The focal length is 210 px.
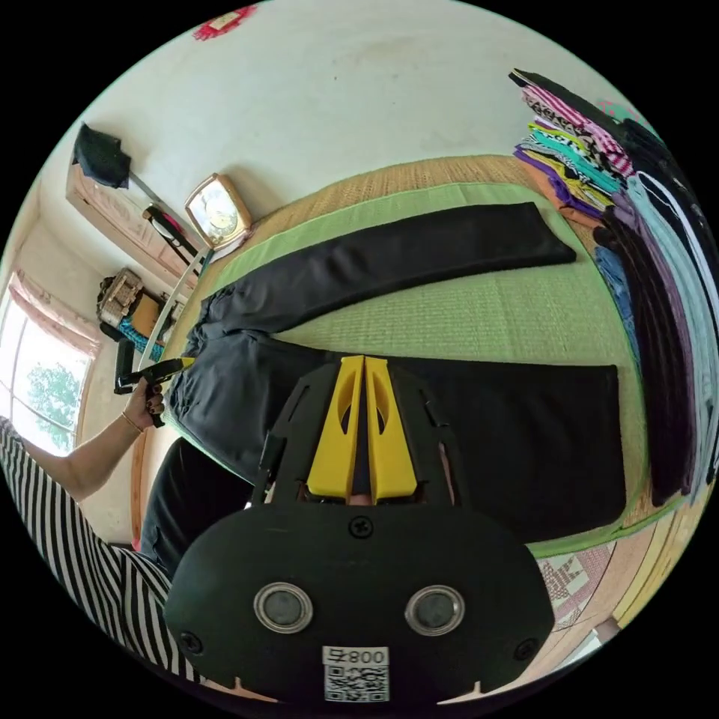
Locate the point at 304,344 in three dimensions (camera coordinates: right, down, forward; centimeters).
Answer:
(-10.4, -3.5, 35.4)

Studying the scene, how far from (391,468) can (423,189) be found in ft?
2.078

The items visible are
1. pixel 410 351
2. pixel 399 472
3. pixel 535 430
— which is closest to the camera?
pixel 399 472

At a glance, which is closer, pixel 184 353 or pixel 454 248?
pixel 454 248

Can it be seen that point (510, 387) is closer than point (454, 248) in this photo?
Yes

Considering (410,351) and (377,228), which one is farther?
(377,228)

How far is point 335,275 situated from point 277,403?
0.842 feet

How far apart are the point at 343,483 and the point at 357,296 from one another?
32.3cm

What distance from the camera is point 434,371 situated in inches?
9.87

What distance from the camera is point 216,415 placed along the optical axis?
35.6 cm

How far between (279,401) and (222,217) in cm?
100.5

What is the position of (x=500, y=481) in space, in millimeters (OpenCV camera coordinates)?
(141, 121, 172)

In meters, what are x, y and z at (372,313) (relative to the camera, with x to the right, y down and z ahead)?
(0.013, -0.080, 0.326)

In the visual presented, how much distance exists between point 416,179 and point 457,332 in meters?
0.534

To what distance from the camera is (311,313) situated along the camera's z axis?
1.216 ft

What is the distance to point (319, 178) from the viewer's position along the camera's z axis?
0.623 metres

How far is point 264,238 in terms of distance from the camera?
64.0 cm

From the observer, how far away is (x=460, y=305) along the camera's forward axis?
0.279 metres

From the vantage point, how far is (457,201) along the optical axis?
1.194 ft

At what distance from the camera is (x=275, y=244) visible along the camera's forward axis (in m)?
0.571

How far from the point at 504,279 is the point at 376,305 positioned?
8.24 inches

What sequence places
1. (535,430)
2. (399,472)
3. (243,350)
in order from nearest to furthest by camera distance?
(399,472) → (535,430) → (243,350)

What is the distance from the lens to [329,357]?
12.31 inches
